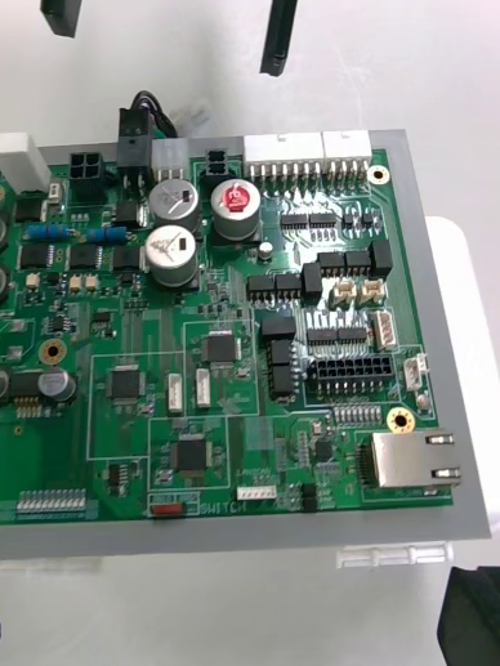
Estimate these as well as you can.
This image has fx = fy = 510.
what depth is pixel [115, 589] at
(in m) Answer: 0.289 m
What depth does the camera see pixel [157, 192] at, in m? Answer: 0.181 m
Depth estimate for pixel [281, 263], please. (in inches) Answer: 7.5 in
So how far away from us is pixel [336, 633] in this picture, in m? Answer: 0.286 m
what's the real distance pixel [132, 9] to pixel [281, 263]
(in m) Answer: 0.399 m
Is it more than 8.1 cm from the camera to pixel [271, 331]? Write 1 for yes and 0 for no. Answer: 1
